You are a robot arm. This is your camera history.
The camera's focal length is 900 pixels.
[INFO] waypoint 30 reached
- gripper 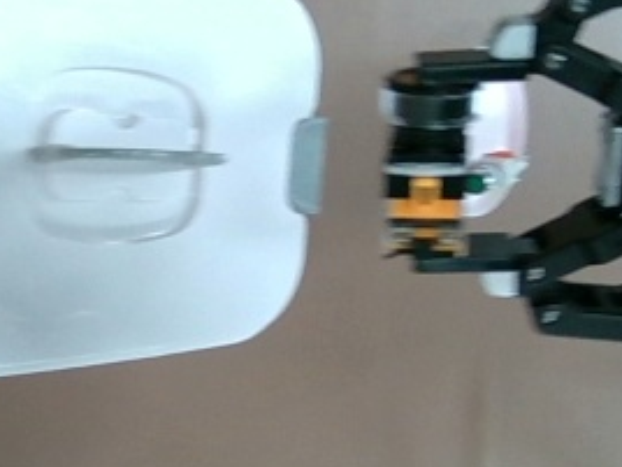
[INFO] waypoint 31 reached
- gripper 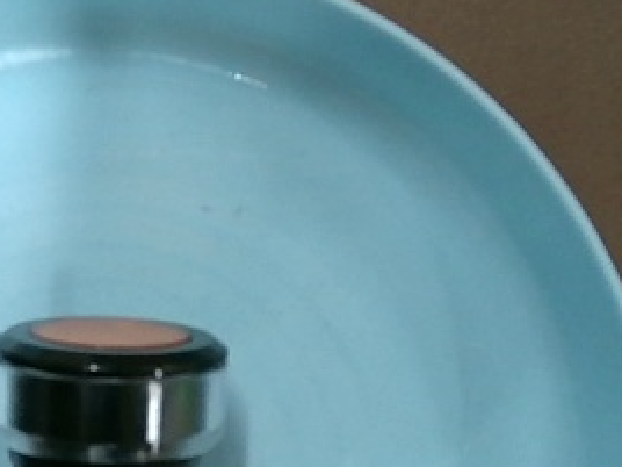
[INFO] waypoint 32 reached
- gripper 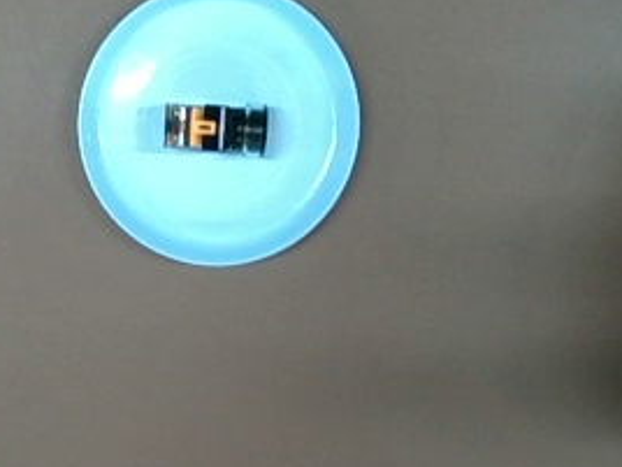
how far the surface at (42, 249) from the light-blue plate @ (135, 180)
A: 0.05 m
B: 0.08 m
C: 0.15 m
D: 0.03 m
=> B
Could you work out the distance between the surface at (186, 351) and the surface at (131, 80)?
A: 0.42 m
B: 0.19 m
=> B
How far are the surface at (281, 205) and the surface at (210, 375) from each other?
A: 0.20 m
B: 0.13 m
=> B
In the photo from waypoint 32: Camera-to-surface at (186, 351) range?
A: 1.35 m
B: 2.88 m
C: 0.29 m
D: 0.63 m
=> D
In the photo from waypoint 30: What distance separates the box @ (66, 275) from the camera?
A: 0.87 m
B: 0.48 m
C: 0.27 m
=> B
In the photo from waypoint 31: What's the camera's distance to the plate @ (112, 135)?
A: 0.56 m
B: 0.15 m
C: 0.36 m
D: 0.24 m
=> B
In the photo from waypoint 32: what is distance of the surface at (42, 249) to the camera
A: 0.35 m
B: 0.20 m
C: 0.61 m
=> C
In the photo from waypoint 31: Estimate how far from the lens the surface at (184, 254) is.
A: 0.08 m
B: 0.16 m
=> B
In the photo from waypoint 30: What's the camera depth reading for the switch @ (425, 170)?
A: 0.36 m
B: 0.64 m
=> A
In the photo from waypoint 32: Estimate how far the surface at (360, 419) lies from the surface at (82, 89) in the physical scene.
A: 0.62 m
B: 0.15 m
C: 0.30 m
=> C
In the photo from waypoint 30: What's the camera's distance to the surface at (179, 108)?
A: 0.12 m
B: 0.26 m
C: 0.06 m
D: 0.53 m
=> D
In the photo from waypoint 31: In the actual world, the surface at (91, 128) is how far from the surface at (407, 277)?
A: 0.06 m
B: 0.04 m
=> A
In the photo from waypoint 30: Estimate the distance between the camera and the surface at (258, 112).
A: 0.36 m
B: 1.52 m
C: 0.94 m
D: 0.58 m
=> D
